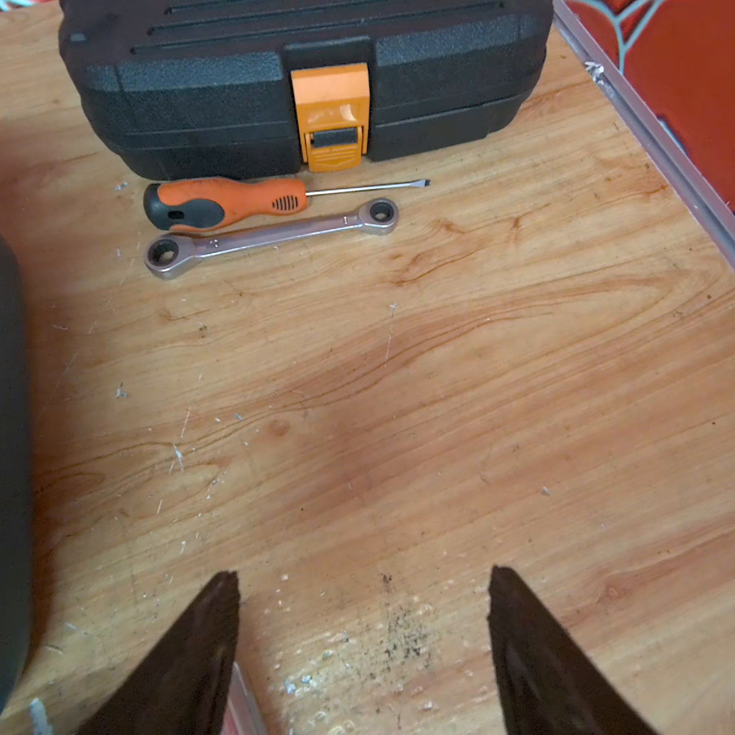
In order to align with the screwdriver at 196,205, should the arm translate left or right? left
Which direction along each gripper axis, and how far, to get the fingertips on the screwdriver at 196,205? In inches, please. left 3.5in, up 2.3in, forward 6.3in
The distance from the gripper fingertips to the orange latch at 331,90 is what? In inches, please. 7.9in
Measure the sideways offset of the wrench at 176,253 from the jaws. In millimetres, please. left 104mm
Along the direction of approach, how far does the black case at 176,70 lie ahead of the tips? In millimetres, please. 156mm
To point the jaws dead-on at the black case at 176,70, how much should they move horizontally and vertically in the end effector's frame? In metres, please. left 0.087m, up 0.114m
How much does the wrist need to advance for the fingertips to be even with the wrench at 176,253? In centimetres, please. 15.9cm
